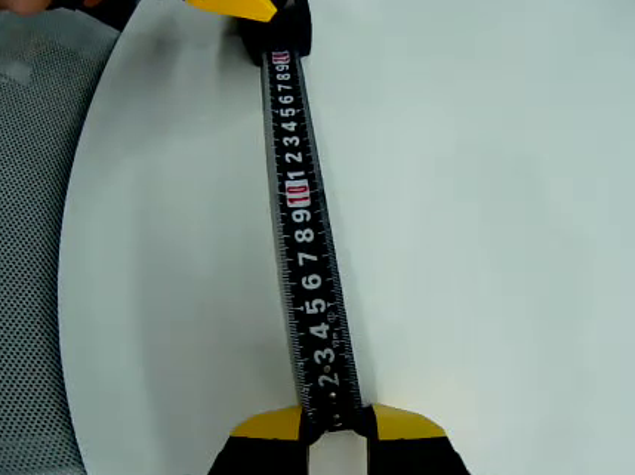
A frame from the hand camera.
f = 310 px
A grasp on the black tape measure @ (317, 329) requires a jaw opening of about 22 millimetres.
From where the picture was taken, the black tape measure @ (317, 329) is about 118 millimetres away.
